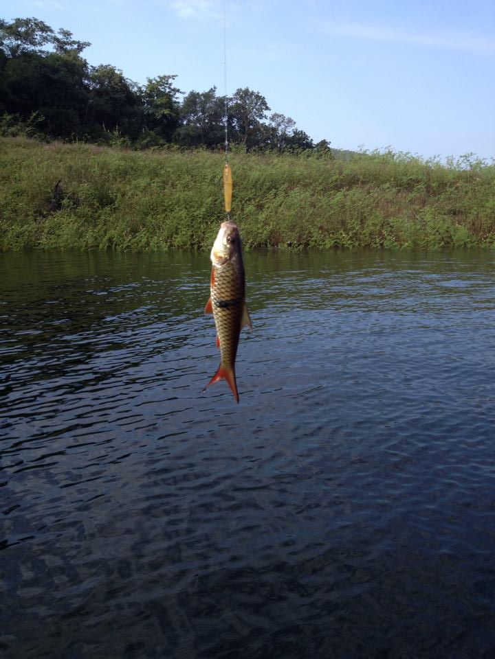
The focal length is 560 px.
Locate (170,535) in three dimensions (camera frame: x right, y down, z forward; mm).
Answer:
(-851, 2274, 6211)

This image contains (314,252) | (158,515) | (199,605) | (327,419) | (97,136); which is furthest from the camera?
(97,136)

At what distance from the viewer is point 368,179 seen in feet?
149

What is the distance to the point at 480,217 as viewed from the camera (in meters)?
39.5

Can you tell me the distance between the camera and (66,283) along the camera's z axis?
23016 millimetres

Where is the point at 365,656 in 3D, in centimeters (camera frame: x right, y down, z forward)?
(97, 269, 462)

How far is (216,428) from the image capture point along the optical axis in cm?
888

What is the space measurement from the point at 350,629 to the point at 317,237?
33.6 metres

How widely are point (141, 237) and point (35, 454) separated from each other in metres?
29.5

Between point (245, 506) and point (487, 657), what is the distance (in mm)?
2944

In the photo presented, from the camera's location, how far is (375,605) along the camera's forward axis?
5.16m

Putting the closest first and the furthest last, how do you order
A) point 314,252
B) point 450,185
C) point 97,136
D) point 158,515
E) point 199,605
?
point 199,605
point 158,515
point 314,252
point 450,185
point 97,136

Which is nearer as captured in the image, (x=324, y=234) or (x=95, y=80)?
(x=324, y=234)

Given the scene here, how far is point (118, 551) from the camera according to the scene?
5949mm

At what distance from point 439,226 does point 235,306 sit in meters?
37.0

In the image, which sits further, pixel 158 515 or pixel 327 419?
pixel 327 419

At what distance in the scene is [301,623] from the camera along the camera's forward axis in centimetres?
496

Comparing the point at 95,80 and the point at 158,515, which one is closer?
the point at 158,515

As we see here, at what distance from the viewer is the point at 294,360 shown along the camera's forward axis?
1236 cm

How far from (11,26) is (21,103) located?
19.2 meters

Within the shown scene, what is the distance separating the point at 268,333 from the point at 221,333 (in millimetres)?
10555

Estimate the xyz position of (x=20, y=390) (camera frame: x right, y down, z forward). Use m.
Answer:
(-4.36, 1.17, 10.83)

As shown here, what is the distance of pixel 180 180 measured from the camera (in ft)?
137
